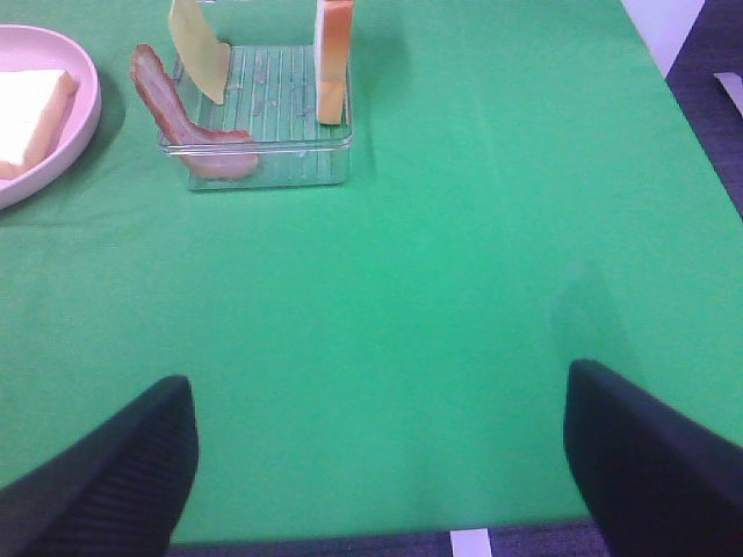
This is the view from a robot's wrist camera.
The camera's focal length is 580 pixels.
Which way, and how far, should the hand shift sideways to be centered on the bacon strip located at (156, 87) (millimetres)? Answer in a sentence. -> The TCP must translate sideways to align with the bacon strip located at (156, 87), by 138 mm to the left.
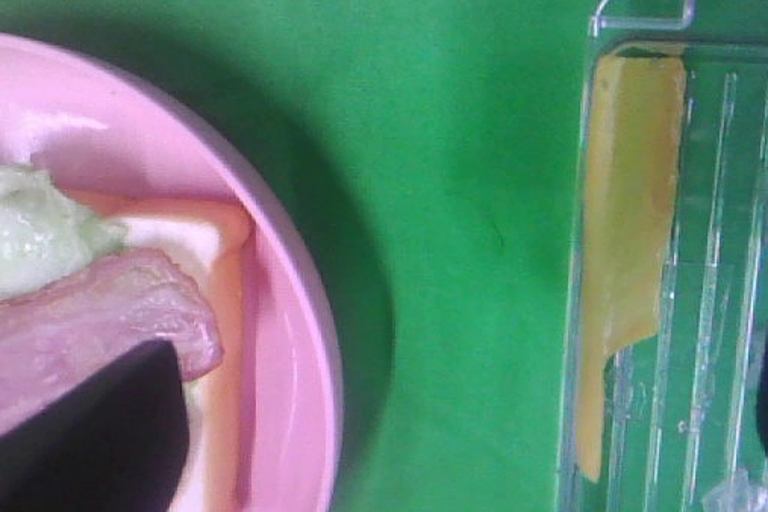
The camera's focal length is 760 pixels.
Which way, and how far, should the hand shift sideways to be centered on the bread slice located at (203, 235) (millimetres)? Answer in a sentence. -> The TCP must translate sideways to align with the bread slice located at (203, 235), by 72 mm to the left.
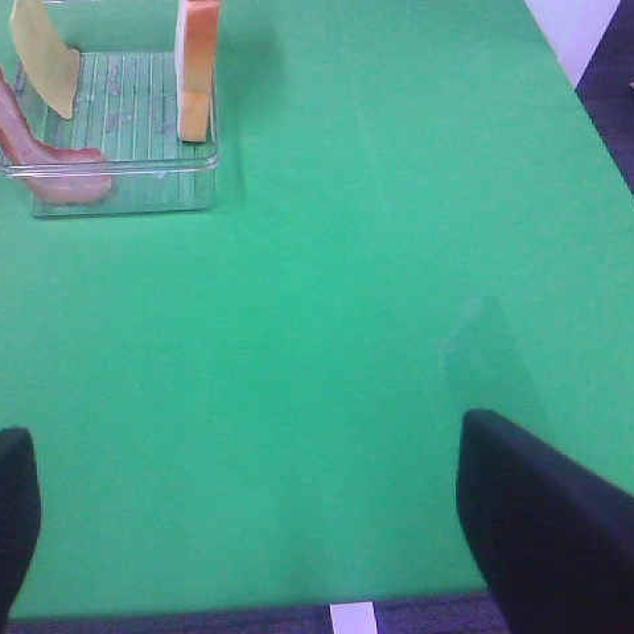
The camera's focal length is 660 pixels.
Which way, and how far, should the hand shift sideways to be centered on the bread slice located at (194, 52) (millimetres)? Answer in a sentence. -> The TCP must translate sideways to align with the bread slice located at (194, 52), by 19 mm to the left.
